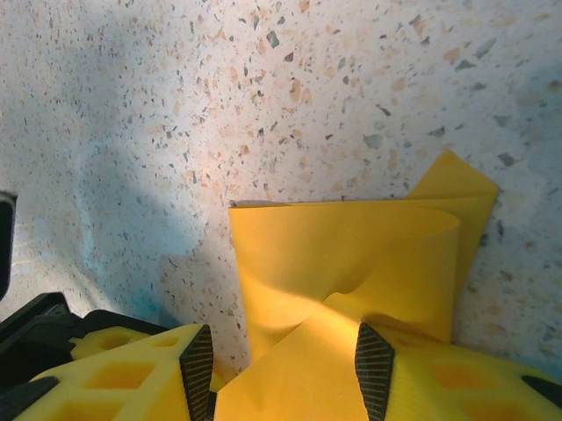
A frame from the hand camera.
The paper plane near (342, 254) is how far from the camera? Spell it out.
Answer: Four inches
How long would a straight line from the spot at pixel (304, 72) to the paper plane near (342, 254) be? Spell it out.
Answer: Two inches
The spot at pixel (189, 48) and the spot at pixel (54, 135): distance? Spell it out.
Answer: Five inches
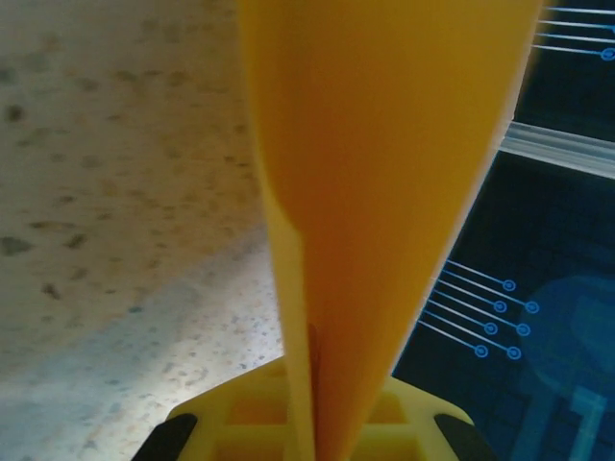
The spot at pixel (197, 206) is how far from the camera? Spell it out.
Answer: Four inches
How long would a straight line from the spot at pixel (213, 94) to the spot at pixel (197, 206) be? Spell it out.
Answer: One inch
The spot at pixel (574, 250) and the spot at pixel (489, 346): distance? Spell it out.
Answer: Eight inches
